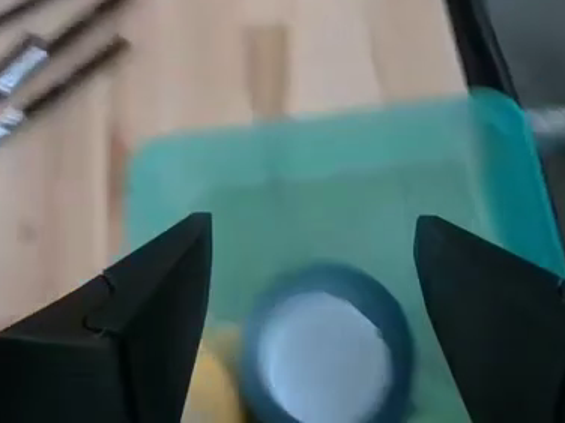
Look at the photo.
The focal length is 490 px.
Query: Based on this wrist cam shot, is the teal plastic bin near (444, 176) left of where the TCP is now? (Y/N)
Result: N.
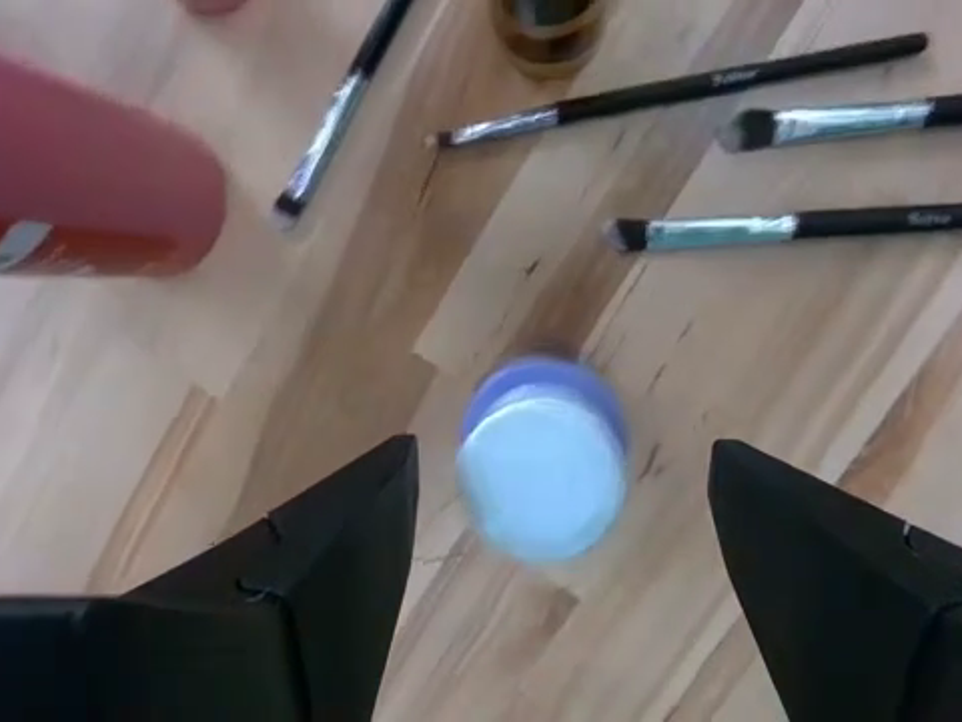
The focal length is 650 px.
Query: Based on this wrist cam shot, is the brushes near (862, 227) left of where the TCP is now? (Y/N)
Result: N.
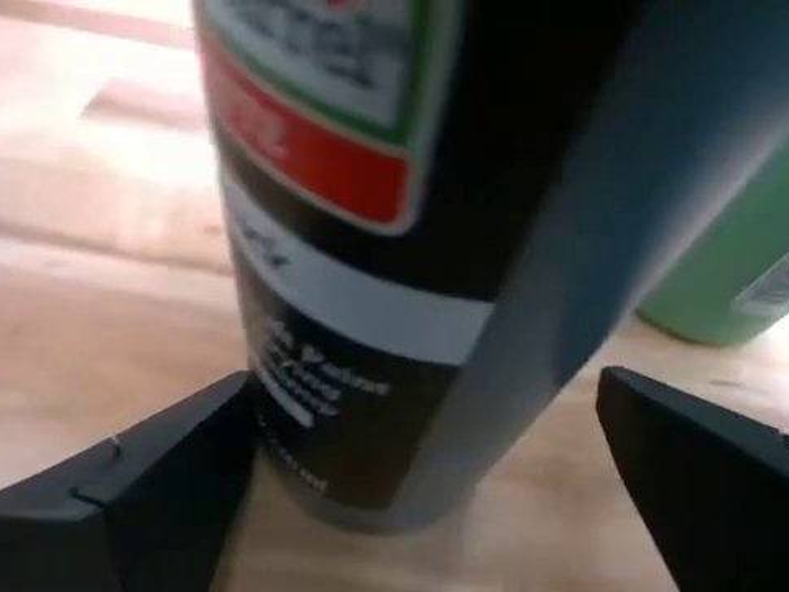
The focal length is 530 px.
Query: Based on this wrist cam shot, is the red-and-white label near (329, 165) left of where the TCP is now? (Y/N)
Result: Y.
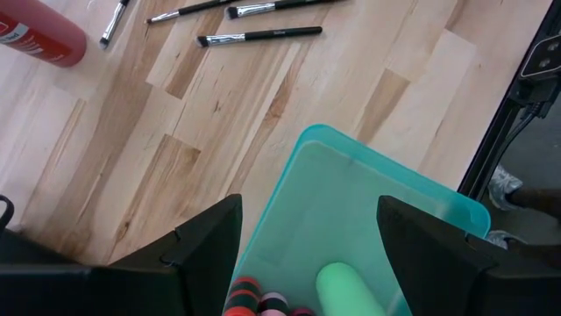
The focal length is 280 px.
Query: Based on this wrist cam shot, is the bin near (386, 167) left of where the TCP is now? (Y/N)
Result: N.
